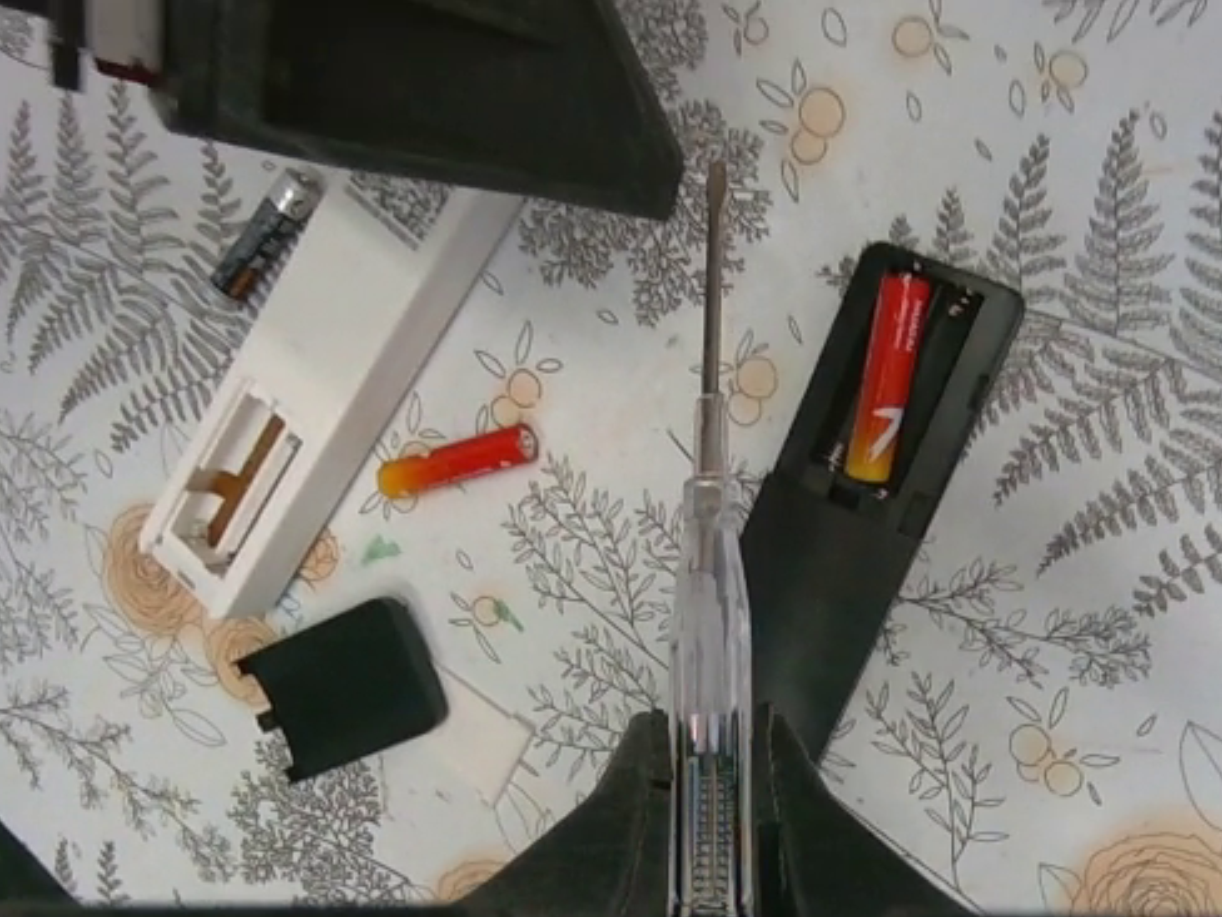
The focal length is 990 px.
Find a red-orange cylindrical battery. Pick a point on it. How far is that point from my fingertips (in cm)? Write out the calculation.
Where the fingertips would meet: at (720, 736), depth ≈ 14.9 cm
Red-orange cylindrical battery: at (905, 296), depth ≈ 20.4 cm
Forward = object depth - fingertip depth = 20.4 - 14.9 = 5.5 cm
Right of the fingertips ≈ 3.8 cm
Down from the fingertips ≈ -8.4 cm
Straight-line distance = √(forward² + right² + down²) = √(5.5² + 3.8² + (-8.4)²) = 10.7 cm
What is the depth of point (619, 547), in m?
0.247
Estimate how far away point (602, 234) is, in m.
0.237
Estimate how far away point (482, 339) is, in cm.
25.0
